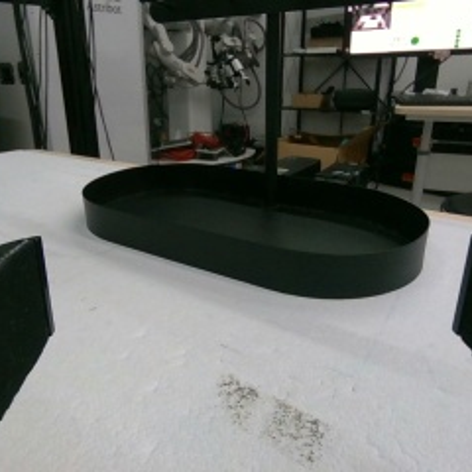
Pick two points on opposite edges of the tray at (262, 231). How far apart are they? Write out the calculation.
True span ≈ 25.7 cm
Opposite edges: (83, 202), (423, 256)
Span in the image = √((423 - 83)² + (256 - 202)²) = 344 px
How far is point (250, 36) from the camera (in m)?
3.103
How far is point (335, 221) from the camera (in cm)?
37.6
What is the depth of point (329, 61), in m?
3.099
